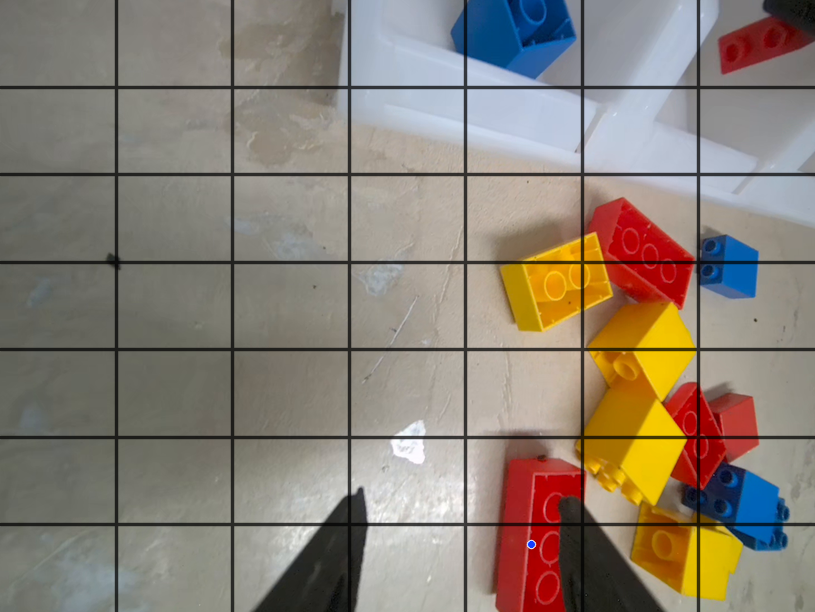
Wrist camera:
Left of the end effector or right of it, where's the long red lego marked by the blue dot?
right
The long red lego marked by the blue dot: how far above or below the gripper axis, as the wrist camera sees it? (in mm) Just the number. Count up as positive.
-74
